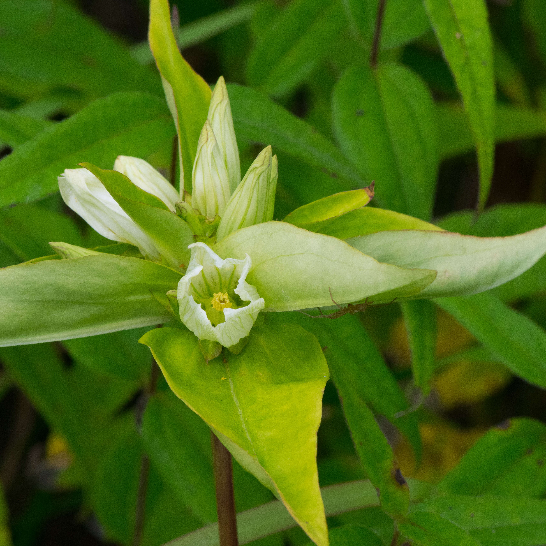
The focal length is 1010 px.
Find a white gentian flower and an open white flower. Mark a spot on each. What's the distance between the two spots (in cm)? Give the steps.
White gentian flower: at (225, 131), depth ≈ 20.5 cm
Open white flower: at (218, 296), depth ≈ 20.1 cm
Offset across the image ≈ 3.4 cm
Depth offset = 20.5 - 20.1 = 0.4 cm
Total distance = sqrt(offset across the image^2 + depth offset^2) = sqrt(3.4^2 + 0.4^2) = 3.4 cm
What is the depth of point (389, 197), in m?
0.28
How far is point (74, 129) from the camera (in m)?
0.23
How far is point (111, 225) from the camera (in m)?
0.21
